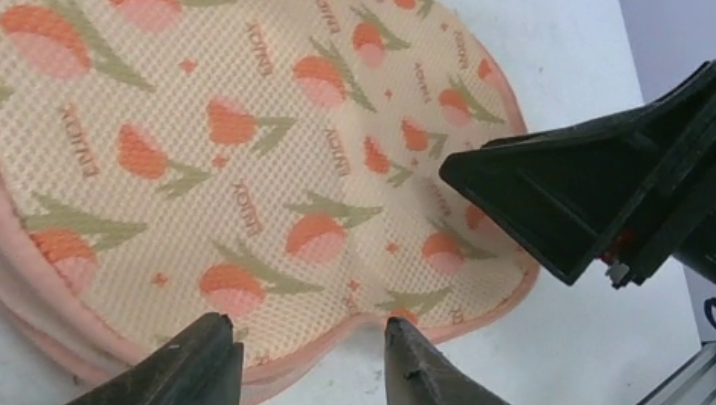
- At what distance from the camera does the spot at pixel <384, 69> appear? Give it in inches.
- 13 inches.
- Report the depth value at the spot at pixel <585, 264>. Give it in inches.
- 11 inches.
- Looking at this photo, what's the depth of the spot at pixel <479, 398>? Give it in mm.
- 94 millimeters.
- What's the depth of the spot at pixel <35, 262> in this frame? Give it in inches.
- 7 inches.
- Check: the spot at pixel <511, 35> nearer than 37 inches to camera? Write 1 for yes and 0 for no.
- 1
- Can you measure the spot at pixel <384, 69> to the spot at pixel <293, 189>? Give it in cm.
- 9 centimeters.
